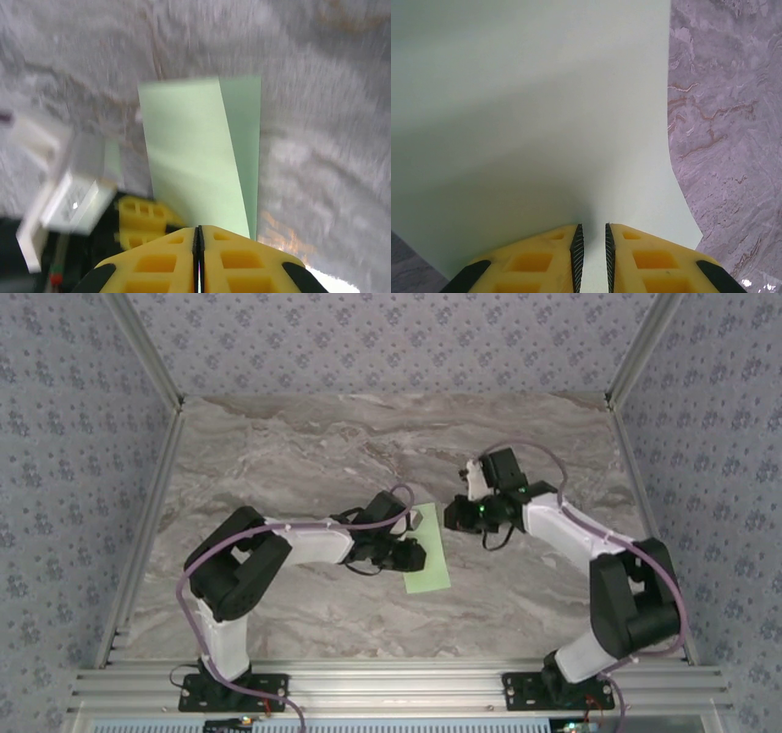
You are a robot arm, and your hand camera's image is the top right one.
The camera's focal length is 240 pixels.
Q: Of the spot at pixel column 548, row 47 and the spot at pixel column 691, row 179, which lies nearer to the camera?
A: The spot at pixel column 548, row 47
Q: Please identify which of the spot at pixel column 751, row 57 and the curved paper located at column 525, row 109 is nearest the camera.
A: The curved paper located at column 525, row 109
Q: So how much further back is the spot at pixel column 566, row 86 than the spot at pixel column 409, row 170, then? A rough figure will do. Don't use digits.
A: Two centimetres
